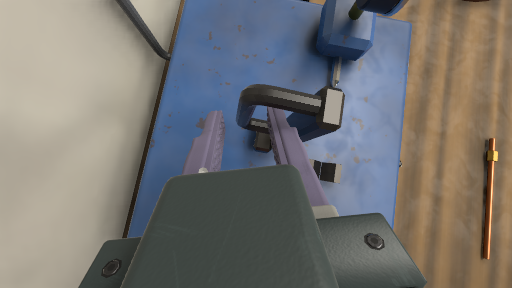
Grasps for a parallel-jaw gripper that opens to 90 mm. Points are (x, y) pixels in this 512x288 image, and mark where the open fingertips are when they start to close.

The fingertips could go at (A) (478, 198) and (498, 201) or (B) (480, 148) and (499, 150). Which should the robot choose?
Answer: A

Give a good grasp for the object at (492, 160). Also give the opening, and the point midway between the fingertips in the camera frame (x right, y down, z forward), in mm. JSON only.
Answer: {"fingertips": [[478, 195], [499, 198]], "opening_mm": 36, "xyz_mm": [393, 89, 373]}

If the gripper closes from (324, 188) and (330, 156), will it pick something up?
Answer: Yes

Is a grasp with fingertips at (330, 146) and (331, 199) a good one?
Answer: Yes

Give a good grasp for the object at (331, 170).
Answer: [[322, 198], [339, 148]]

